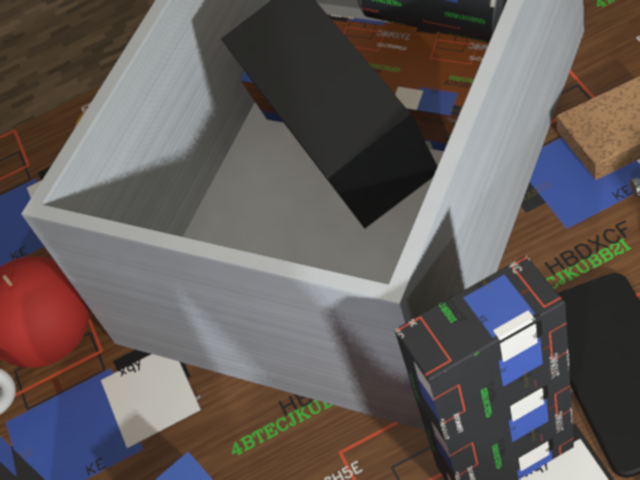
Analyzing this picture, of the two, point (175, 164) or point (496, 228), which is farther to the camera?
point (175, 164)

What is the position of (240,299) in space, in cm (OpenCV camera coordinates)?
(-4.9, 3.7, 69.4)

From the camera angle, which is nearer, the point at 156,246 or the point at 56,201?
the point at 156,246

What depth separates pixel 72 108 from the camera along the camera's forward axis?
100.7cm

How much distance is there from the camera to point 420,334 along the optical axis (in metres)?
0.587

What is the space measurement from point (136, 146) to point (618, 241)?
0.355m

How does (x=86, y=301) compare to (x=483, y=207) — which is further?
(x=86, y=301)

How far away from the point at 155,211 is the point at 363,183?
6.99 inches

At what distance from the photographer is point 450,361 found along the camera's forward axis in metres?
0.574

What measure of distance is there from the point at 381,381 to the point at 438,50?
27.4 cm

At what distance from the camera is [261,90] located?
76.7 centimetres

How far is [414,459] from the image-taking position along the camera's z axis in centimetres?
74.6

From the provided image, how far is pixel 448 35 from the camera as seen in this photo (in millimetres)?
850

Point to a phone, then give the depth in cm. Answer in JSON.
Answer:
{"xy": [607, 365], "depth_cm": 74.6}

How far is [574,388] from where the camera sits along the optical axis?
743mm

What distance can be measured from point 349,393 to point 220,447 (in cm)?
10.3

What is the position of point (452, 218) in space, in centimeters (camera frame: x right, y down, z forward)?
(8.1, -1.3, 68.0)

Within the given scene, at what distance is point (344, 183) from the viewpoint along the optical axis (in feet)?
2.446
